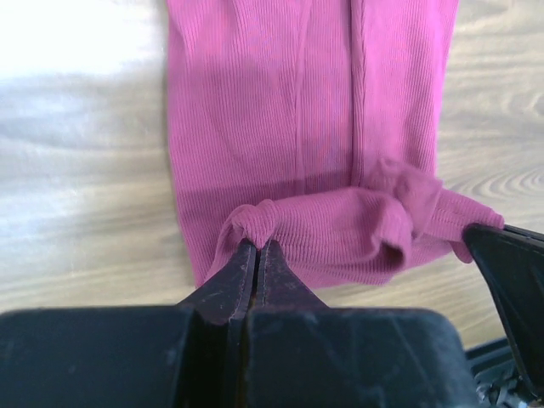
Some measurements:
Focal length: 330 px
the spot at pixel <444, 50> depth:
22.3 centimetres.
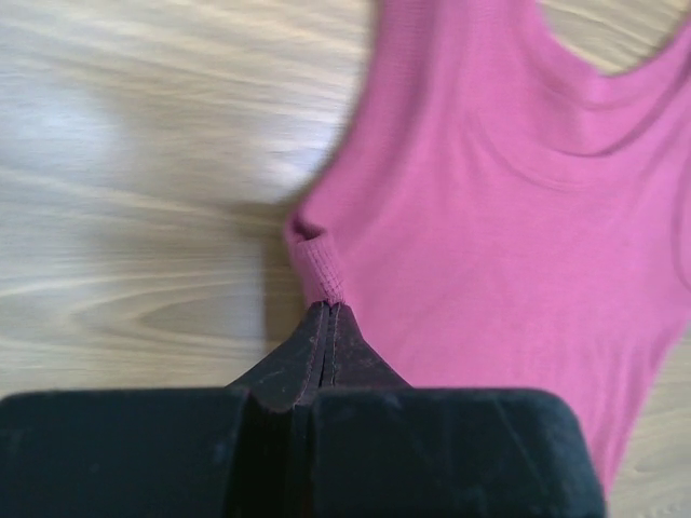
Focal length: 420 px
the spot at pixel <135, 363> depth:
18.1 centimetres.
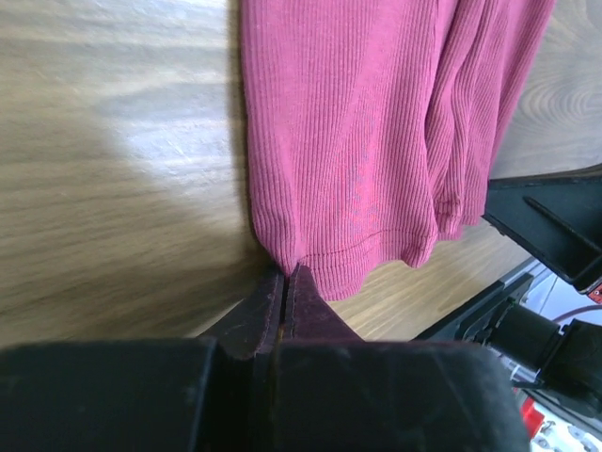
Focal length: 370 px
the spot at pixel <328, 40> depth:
11.7 centimetres.
